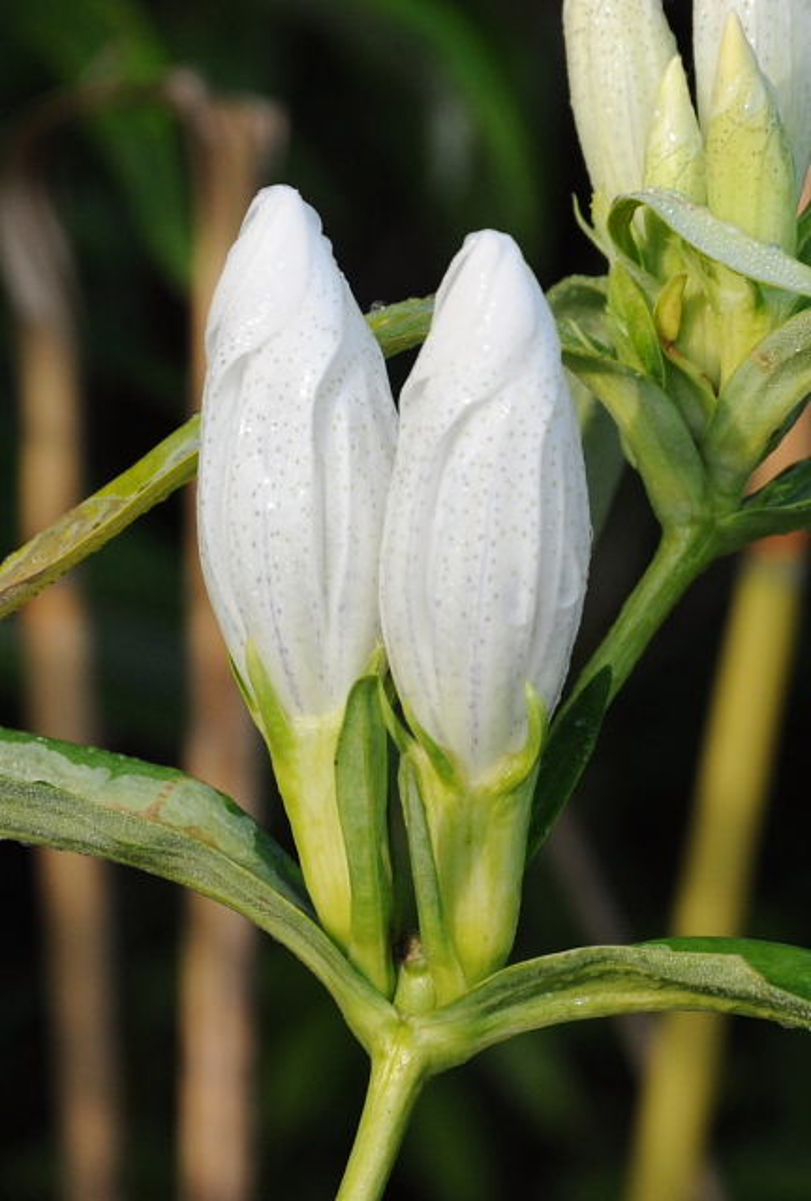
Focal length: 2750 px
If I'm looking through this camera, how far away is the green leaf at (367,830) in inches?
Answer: 5.5
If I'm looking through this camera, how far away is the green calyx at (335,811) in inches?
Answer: 5.6
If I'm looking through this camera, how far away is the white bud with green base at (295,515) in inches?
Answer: 5.3
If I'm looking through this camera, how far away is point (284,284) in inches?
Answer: 5.3
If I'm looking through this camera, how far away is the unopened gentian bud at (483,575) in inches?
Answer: 5.3
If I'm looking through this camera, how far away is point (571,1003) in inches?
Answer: 5.4
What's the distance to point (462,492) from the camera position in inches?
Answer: 5.2
